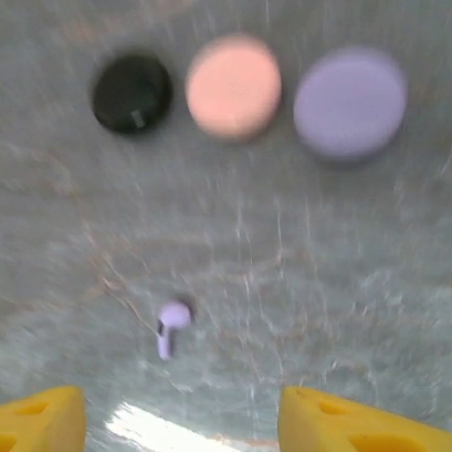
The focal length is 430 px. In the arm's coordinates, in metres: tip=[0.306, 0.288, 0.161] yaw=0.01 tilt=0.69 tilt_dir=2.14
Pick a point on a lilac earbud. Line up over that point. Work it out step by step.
Lilac earbud: at (174, 317)
Where the gripper would land: (290, 340)
Error right in the picture ~ -0.058 m
Error up in the picture ~ 0.012 m
Picture right, in the arm's axes = (cos(yaw), sin(yaw)) = (cos(0.01), sin(0.01)) = (1.000, 0.010)
Picture up, in the arm's axes = (-sin(yaw), cos(yaw)) = (-0.010, 1.000)
Move = error right * picture right + error up * picture up = -0.058 * (1.000, 0.010) + 0.012 * (-0.010, 1.000) = (-0.058, 0.011) m
Target = tip + move = (0.306, 0.288) + (-0.058, 0.011) = (0.248, 0.299) m
Length of the move = sqrt((-0.058)**2 + 0.011**2) = 0.059 m
Lined up before the move (within 0.02 m)? 0.059 >= 0.02, so no
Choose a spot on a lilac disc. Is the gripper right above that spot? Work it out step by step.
Lilac disc: at (350, 97)
Where the gripper would land: (290, 340)
Error right in the picture ~ 0.035 m
Error up in the picture ~ 0.113 m
Picture right, in the arm's axes = (cos(yaw), sin(yaw)) = (cos(0.01), sin(0.01)) = (1.000, 0.010)
Picture up, in the arm's axes = (-sin(yaw), cos(yaw)) = (-0.010, 1.000)
Move = error right * picture right + error up * picture up = 0.035 * (1.000, 0.010) + 0.113 * (-0.010, 1.000) = (0.034, 0.113) m
Target = tip + move = (0.306, 0.288) + (0.034, 0.113) = (0.340, 0.401) m
Length of the move = sqrt(0.034**2 + 0.113**2) = 0.118 m
Lined up (within 0.02 m)? 0.118 >= 0.02, so no
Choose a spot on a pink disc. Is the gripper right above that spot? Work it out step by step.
Pink disc: at (233, 81)
Where the gripper would land: (290, 340)
Error right in the picture ~ -0.020 m
Error up in the picture ~ 0.130 m
Picture right, in the arm's axes = (cos(yaw), sin(yaw)) = (cos(0.01), sin(0.01)) = (1.000, 0.010)
Picture up, in the arm's axes = (-sin(yaw), cos(yaw)) = (-0.010, 1.000)
Move = error right * picture right + error up * picture up = -0.020 * (1.000, 0.010) + 0.130 * (-0.010, 1.000) = (-0.021, 0.130) m
Target = tip + move = (0.306, 0.288) + (-0.021, 0.130) = (0.285, 0.418) m
Length of the move = sqrt((-0.021)**2 + 0.130**2) = 0.132 m
Lined up (within 0.02 m)? 0.132 >= 0.02, so no
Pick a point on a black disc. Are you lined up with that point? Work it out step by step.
Black disc: at (133, 92)
Where the gripper would land: (290, 340)
Error right in the picture ~ -0.076 m
Error up in the picture ~ 0.134 m
Picture right, in the arm's axes = (cos(yaw), sin(yaw)) = (cos(0.01), sin(0.01)) = (1.000, 0.010)
Picture up, in the arm's axes = (-sin(yaw), cos(yaw)) = (-0.010, 1.000)
Move = error right * picture right + error up * picture up = -0.076 * (1.000, 0.010) + 0.134 * (-0.010, 1.000) = (-0.077, 0.133) m
Target = tip + move = (0.306, 0.288) + (-0.077, 0.133) = (0.229, 0.421) m
Length of the move = sqrt((-0.077)**2 + 0.133**2) = 0.154 m
Lined up (within 0.02 m)? 0.154 >= 0.02, so no
